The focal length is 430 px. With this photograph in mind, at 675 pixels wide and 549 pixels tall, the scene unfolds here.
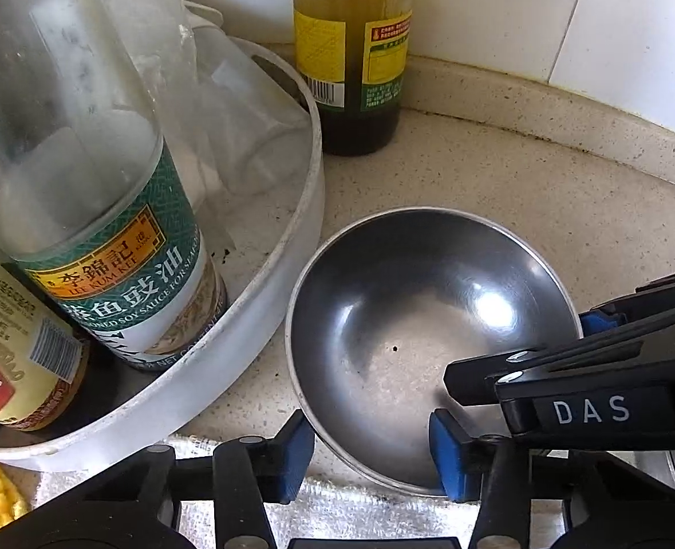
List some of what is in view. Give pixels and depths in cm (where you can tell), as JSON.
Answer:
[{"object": "white tray", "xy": [285, 299]}, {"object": "dark oil bottle", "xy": [353, 41], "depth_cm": 20.2}, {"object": "shiny steel bowl", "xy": [421, 335], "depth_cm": 16.7}]

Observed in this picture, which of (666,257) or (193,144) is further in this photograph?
(666,257)

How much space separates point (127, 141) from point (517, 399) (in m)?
0.12

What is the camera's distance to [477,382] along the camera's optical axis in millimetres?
134

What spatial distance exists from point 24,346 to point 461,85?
297 mm

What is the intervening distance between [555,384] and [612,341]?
0.061ft

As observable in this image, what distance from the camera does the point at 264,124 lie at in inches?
8.20

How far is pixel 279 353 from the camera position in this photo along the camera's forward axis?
205 mm

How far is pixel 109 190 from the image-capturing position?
10.3cm

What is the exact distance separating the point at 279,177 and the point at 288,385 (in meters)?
0.10

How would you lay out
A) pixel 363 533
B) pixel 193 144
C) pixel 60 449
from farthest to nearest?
pixel 193 144 → pixel 363 533 → pixel 60 449

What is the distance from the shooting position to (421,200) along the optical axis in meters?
0.26

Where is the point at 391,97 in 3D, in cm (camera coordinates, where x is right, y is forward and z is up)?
(3.1, 24.6, 10.9)

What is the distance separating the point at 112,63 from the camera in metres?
0.09

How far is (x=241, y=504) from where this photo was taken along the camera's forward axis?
0.232 feet

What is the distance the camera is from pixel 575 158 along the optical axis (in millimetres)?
283

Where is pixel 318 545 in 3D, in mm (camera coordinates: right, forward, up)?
(-4, 58, -43)

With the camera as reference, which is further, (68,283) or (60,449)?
(60,449)
